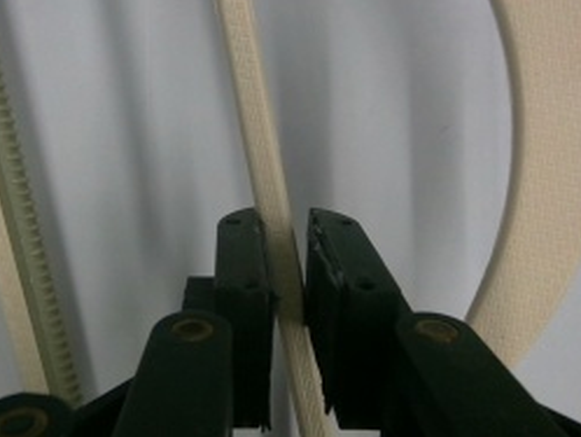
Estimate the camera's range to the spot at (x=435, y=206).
16.1cm
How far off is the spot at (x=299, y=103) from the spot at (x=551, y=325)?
11.8cm
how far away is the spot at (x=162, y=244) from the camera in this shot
12.5cm
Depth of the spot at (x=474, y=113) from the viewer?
16.8cm
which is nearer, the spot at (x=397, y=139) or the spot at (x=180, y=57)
The spot at (x=180, y=57)
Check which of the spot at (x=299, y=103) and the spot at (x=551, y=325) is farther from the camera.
The spot at (x=551, y=325)
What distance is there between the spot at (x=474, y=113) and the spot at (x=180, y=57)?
9.6cm
